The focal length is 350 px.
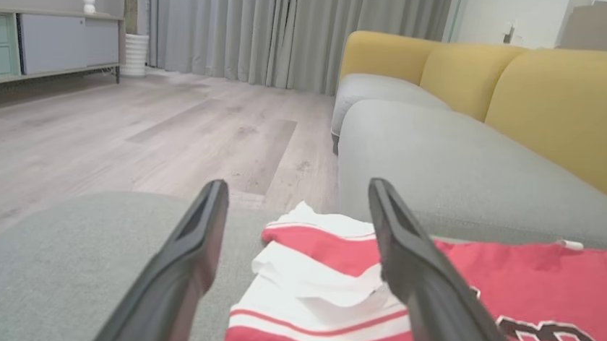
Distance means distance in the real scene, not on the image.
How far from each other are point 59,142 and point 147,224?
4.638 ft

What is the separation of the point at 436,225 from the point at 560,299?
26.0 cm

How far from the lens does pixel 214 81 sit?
3421 mm

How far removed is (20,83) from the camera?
7.427ft

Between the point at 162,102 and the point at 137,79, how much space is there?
85.1 cm

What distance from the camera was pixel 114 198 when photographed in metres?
0.434

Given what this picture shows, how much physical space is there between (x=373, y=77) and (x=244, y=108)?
3.068 ft

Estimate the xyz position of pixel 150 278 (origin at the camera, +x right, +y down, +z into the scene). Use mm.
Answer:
(-31, 22, 72)

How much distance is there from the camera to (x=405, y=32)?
11.362ft

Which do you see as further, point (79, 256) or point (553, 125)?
point (553, 125)

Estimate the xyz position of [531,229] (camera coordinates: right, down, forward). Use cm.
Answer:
(37.9, 9.8, 59.1)

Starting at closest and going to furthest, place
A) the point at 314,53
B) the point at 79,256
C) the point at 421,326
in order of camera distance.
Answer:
1. the point at 421,326
2. the point at 79,256
3. the point at 314,53

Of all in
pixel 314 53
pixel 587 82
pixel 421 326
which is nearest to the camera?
pixel 421 326

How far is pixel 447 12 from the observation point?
338.0cm

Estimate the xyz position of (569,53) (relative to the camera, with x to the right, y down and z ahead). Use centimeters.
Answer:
(91.0, -40.2, 119.1)

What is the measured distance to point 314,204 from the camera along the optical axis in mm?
1302

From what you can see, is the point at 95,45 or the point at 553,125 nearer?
the point at 553,125

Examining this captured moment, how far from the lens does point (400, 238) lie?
8.2 cm

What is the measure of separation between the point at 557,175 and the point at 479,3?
2345 mm

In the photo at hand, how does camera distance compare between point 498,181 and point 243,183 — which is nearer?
point 498,181

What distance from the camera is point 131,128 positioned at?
5.800ft

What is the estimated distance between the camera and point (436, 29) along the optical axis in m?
3.440

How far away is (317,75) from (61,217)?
11.364 ft
